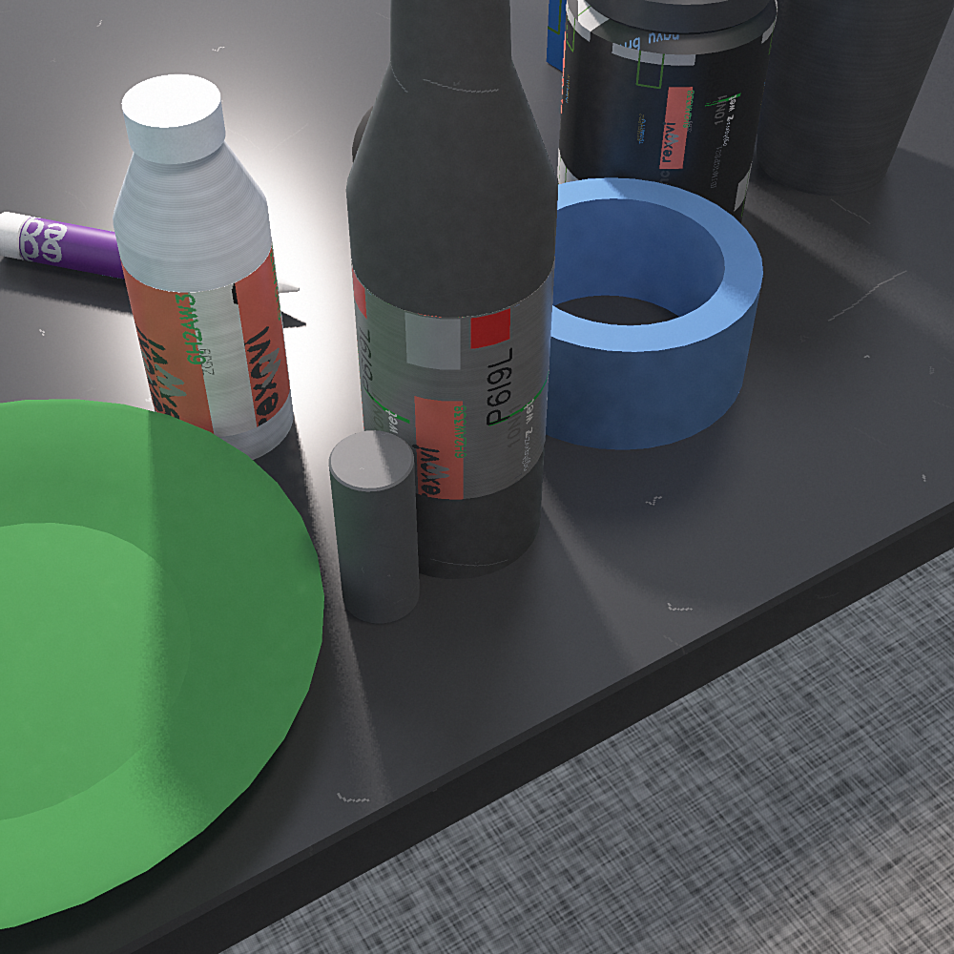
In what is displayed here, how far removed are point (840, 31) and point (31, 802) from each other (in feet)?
1.370

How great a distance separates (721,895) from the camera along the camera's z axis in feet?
3.961

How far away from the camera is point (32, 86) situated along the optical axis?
0.693 m

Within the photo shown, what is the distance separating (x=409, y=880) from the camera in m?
1.216

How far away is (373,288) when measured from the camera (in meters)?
0.401

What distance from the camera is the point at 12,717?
0.435 m

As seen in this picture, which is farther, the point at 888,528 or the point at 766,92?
the point at 766,92

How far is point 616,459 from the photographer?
0.518 metres

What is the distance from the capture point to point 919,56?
58.1cm

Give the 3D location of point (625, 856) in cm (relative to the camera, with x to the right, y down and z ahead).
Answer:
(12.9, 33.0, 123.2)

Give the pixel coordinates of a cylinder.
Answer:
[376,525]

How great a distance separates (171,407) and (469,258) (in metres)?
0.162

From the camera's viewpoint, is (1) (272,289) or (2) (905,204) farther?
(2) (905,204)

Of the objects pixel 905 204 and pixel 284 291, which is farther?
pixel 905 204

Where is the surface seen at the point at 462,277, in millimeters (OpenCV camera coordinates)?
(-4, -54, 386)

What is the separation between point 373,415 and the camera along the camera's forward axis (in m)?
0.442

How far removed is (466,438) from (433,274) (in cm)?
6.3

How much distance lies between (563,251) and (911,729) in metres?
0.909
